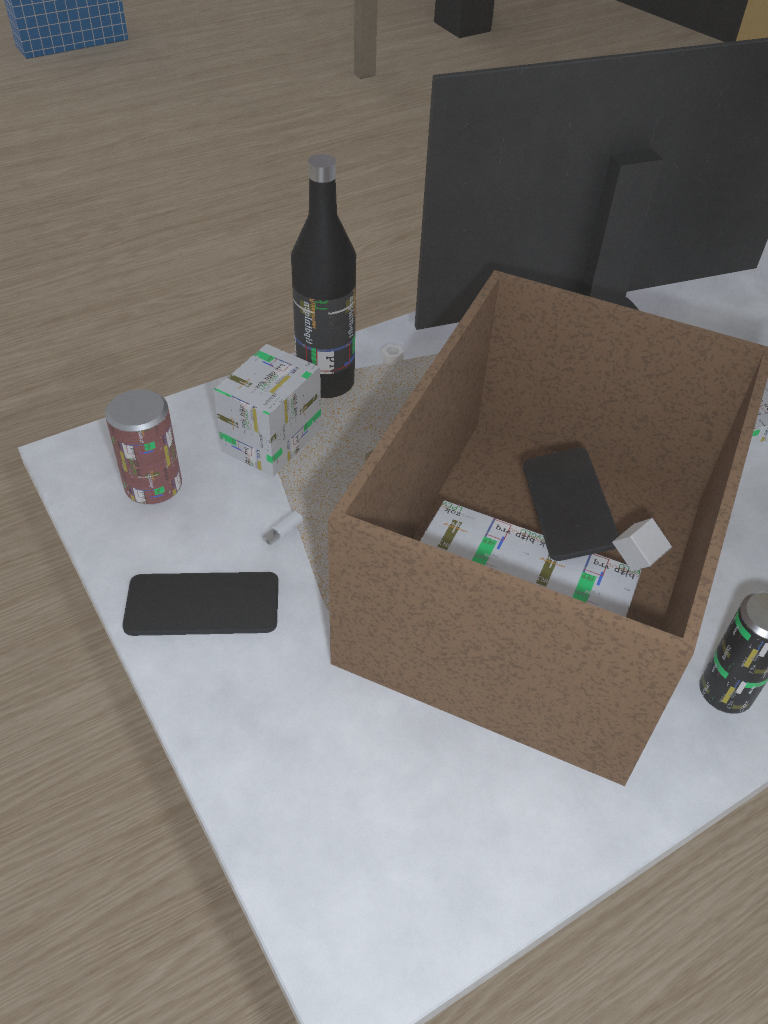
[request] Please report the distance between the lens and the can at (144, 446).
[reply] approximately 38.3 inches
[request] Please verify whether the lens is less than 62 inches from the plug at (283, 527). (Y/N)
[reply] Y
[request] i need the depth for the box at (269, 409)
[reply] approximately 39.8 inches
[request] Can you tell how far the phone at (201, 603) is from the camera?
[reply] approximately 37.2 inches
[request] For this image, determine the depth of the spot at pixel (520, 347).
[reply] approximately 40.9 inches
